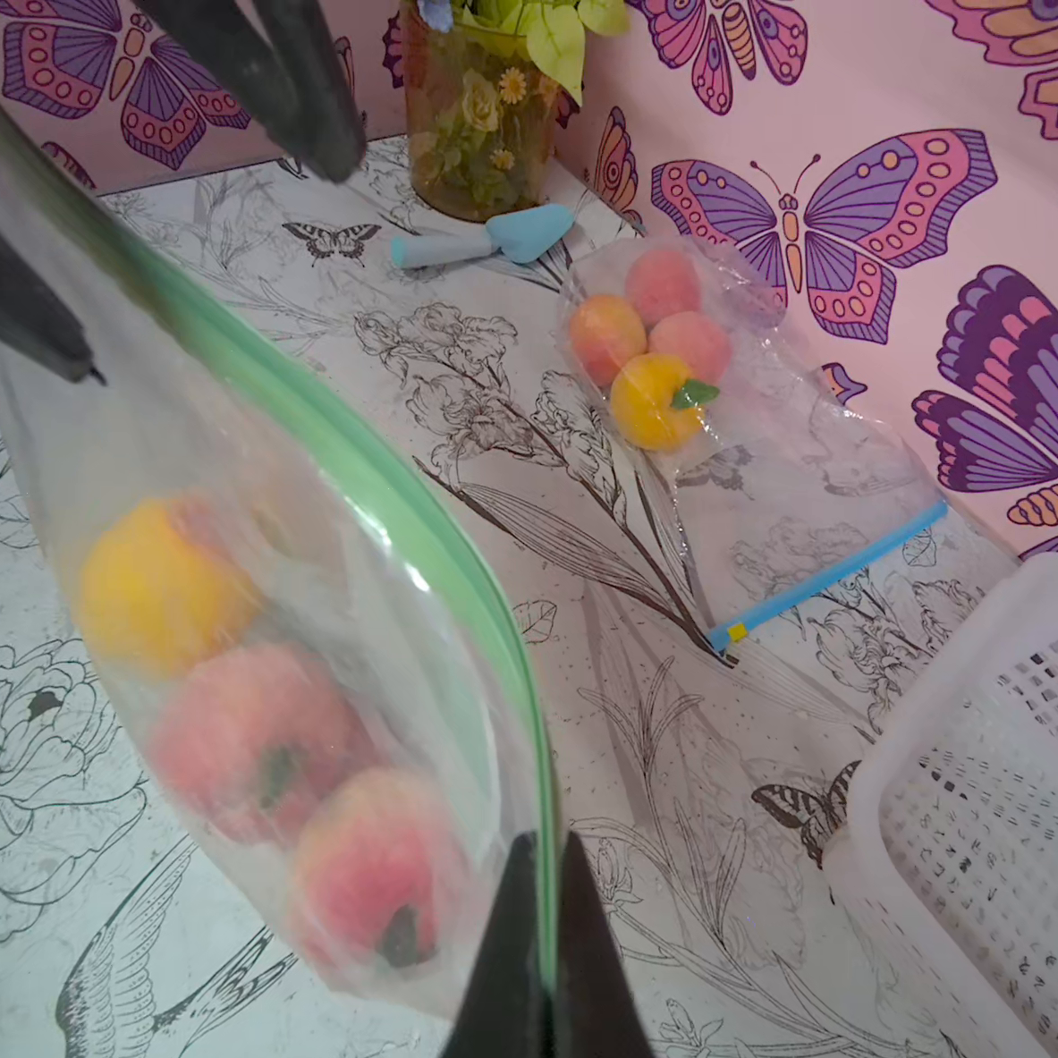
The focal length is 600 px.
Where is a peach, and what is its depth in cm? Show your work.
Pixel: (609, 337)
Opposite edges: (578, 358), (634, 309)
Apparent size = sqrt((634 - 578)^2 + (358 - 309)^2) = 74 px
Real size: about 5.9 cm
Distance from the camera = focal length * real size / apparent size = 600 * 5.9 / 74 = 47.8 cm
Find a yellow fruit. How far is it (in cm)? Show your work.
Pixel: (657, 427)
Opposite edges: (622, 369), (693, 435)
Apparent size = sqrt((693 - 622)^2 + (435 - 369)^2) = 97 px
Real size: about 7.3 cm
Distance from the camera = focal length * real size / apparent size = 600 * 7.3 / 97 = 45.2 cm
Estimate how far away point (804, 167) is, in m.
0.549
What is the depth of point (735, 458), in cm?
52.0
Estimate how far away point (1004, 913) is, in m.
0.357
